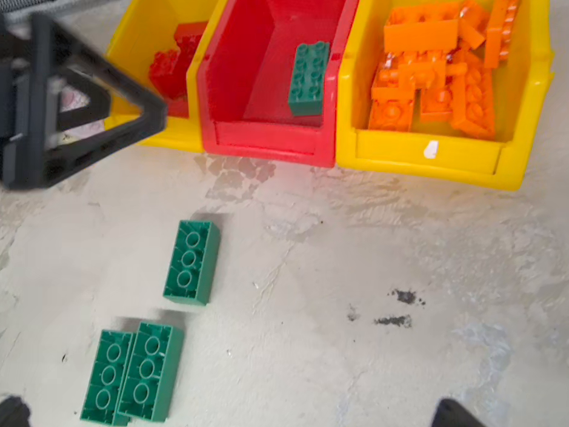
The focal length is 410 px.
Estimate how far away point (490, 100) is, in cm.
30.6
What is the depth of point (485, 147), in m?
0.27
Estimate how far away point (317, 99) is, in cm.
36.0
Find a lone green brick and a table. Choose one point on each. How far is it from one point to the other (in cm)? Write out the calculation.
Lone green brick: pixel (191, 263), depth ≈ 33.6 cm
Table: pixel (537, 344), depth ≈ 24.8 cm
Difference across the image ≈ 22.0 cm
Depth difference = 33.6 - 24.8 = 8.8 cm
Distance = √(difference across the image² + depth difference²) = √(22.0² + 8.8²) = 23.7 cm
